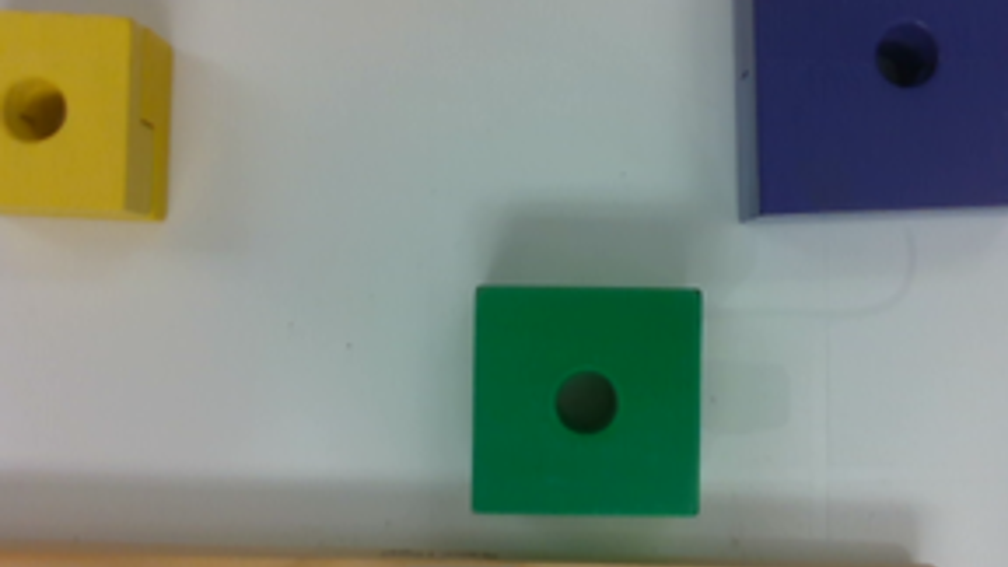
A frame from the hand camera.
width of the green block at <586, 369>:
6 centimetres
